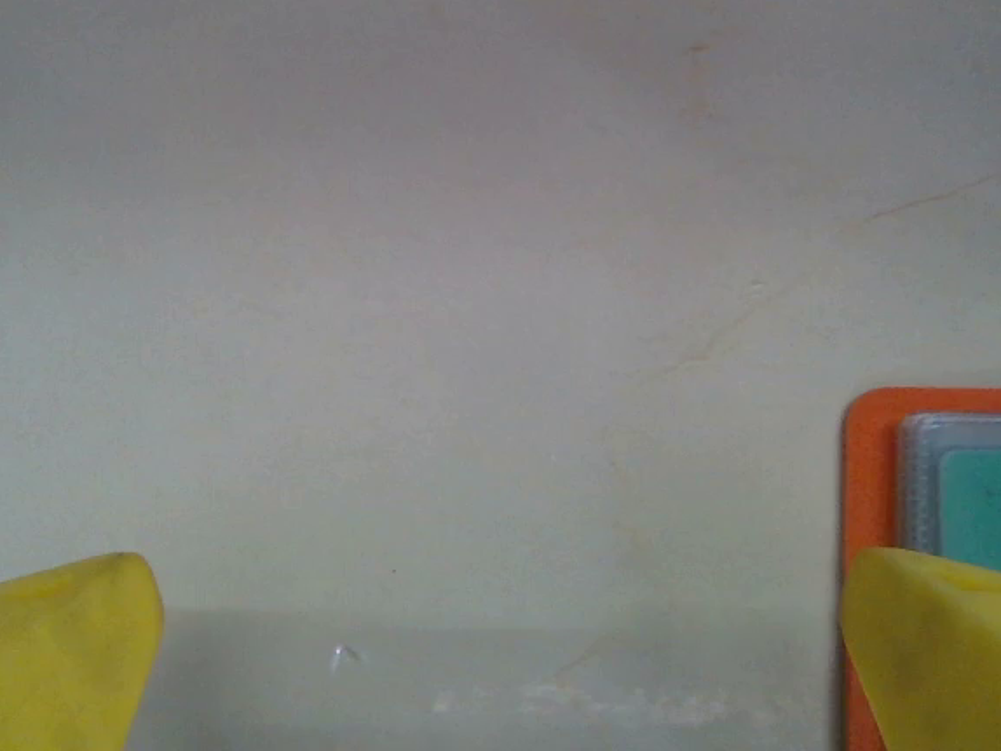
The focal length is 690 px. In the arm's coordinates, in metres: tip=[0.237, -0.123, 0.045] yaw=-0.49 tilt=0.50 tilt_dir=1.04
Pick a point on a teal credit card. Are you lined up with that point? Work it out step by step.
Teal credit card: pixel (993, 488)
Where the gripper would land: (495, 531)
Offset right in the picture: about 0.088 m
Offset up in the picture: about 0.007 m
Picture right, in the arm's axes = (cos(yaw), sin(yaw)) = (cos(-0.49), sin(-0.49)) = (0.882, -0.471)
Picture up, in the arm's axes = (-sin(yaw), cos(yaw)) = (0.471, 0.882)
Move = offset right * picture right + offset up * picture up = 0.088 * (0.882, -0.471) + 0.007 * (0.471, 0.882) = (0.081, -0.035) m
New position = tip + move = (0.237, -0.123) + (0.081, -0.035) = (0.318, -0.158) m
Distance to move = sqrt(0.081^2 + (-0.035)^2) = 0.088 m
Lined up (within 0.02 m)? 0.088 >= 0.02, so no
